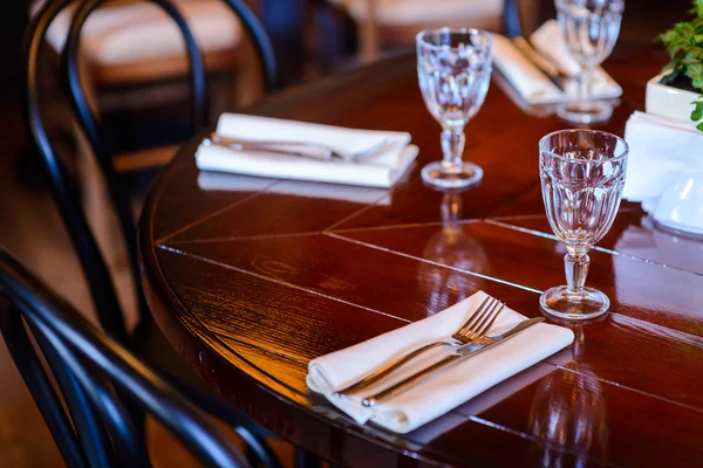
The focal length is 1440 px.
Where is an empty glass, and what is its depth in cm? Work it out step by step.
Location: (579, 210)
Edges: (574, 317), (584, 130)
Apparent span = √((584 − 574)² + (317 − 130)²) = 187 px
Physical span ≈ 15.9 cm
Distance from the camera = focal length × physical span / apparent span = 1440 × 15.9 / 187 = 122.4 cm
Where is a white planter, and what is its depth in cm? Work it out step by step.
Location: (669, 101)
Edges: (647, 89), (695, 124)
Apparent span = √((695 − 647)² + (124 − 89)²) = 59 px
Physical span ≈ 5.8 cm
Distance from the camera = focal length × physical span / apparent span = 1440 × 5.8 / 59 = 141.6 cm
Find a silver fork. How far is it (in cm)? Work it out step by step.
Location: (292, 146)
Edges: (203, 139), (381, 149)
Apparent span = √((381 − 203)² + (149 − 139)²) = 178 px
Physical span ≈ 18.7 cm
Distance from the camera = focal length × physical span / apparent span = 1440 × 18.7 / 178 = 151.3 cm
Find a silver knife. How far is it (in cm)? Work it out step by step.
Location: (450, 359)
Edges: (363, 404), (541, 317)
Apparent span = √((541 − 363)² + (404 − 317)²) = 198 px
Physical span ≈ 15.9 cm
Distance from the camera = focal length × physical span / apparent span = 1440 × 15.9 / 198 = 115.6 cm
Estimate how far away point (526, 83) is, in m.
1.713
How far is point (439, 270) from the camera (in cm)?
130.5
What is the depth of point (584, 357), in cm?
117.0
